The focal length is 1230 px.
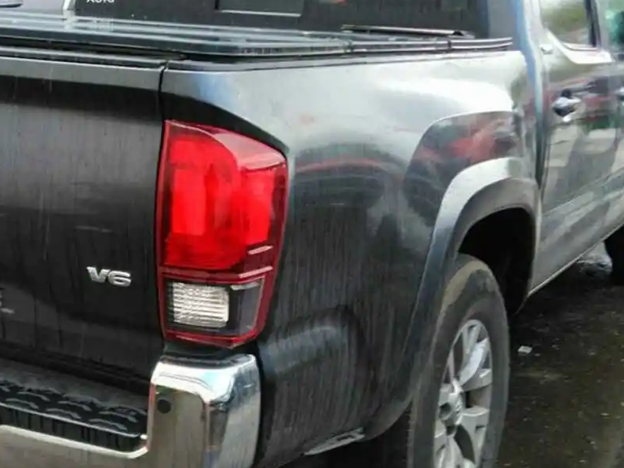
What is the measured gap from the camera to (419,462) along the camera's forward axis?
3306 millimetres

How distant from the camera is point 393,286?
2.96 meters

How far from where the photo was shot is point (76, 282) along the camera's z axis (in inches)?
99.3

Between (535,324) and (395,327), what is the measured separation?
10.5ft

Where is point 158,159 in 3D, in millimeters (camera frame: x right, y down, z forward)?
(-303, -148, 2406)

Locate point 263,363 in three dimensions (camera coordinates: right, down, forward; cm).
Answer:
(-10, 27, 253)

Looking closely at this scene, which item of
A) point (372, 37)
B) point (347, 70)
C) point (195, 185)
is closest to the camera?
point (195, 185)

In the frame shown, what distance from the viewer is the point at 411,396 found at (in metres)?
3.13

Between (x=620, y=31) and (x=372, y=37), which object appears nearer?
(x=372, y=37)

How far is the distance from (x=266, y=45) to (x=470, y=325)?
1324mm

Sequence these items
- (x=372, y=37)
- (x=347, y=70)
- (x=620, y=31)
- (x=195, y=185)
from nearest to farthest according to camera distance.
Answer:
(x=195, y=185) → (x=347, y=70) → (x=372, y=37) → (x=620, y=31)

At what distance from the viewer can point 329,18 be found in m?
4.20

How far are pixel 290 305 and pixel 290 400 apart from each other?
21 cm

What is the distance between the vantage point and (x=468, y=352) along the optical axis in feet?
11.8

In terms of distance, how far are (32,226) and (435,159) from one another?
1114 mm

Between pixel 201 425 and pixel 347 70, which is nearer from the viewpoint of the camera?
pixel 201 425

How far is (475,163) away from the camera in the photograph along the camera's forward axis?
3438 mm

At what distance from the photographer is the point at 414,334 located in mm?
3083

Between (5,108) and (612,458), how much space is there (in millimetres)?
2753

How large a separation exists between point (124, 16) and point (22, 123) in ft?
6.82

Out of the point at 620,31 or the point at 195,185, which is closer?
the point at 195,185

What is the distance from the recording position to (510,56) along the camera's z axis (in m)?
3.87

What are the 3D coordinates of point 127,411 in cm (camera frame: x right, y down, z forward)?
(-39, 37, 255)
